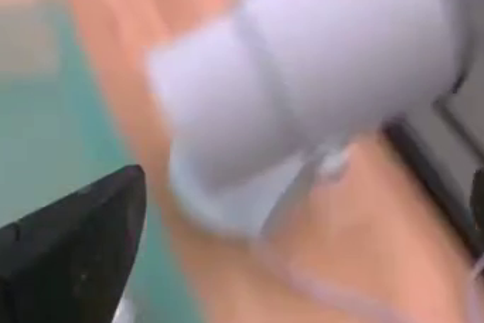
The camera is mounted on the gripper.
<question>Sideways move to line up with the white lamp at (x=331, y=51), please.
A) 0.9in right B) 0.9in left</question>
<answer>A)</answer>
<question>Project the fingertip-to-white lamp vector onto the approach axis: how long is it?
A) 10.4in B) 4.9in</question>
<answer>B)</answer>
